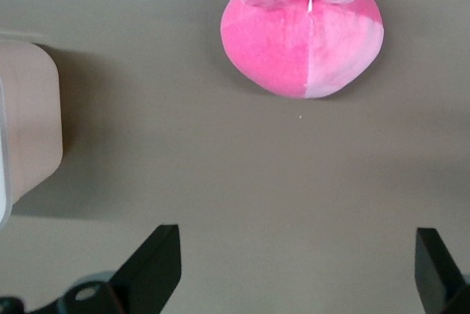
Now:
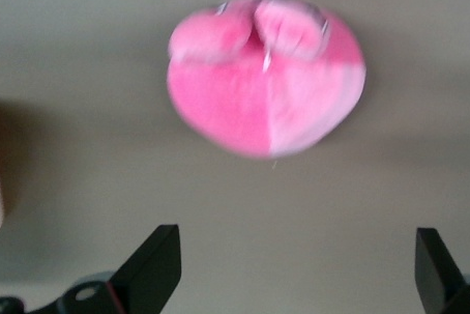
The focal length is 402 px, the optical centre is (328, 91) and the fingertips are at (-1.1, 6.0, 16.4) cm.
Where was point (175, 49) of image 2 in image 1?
out of view
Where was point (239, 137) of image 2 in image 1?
[281, 72]
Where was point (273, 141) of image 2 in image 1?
[310, 75]
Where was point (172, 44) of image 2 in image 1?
out of view
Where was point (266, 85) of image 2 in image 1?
[309, 24]
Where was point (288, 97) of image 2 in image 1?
[325, 37]
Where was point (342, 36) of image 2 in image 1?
out of view
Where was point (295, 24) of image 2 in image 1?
out of view
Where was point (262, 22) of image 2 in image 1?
out of view
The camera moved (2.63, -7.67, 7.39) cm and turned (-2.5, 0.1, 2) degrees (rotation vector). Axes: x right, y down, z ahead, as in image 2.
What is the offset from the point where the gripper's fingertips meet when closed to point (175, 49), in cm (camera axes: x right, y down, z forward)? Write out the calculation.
Match in image 1: out of view, so can't triangulate
Depth by eye ≈ 27.8 cm
Right of the camera ≈ -10.7 cm
Down from the camera ≈ -3.0 cm
Offset = (right, down, depth) - fingertips = (-10.7, -3.0, 27.8) - (-1.1, 6.0, 16.4) = (-9.6, -9.0, 11.4) cm
If I closed now, would that point be between the fingertips? no
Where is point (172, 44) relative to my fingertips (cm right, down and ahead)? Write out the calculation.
Match in image 1: out of view, so can't triangulate
Depth by eye ≈ 28.0 cm
Right of the camera = (x - centre x) × depth / focal length = (172 - 328) × 28.0 / 402 = -10.9 cm
Down from the camera = (y - centre y) × depth / focal length = (44 - 91) × 28.0 / 402 = -3.3 cm
Offset = (right, down, depth) - fingertips = (-10.9, -3.3, 28.0) - (-1.1, 6.0, 16.4) = (-9.8, -9.3, 11.6) cm
If I closed now, would that point be between the fingertips? no
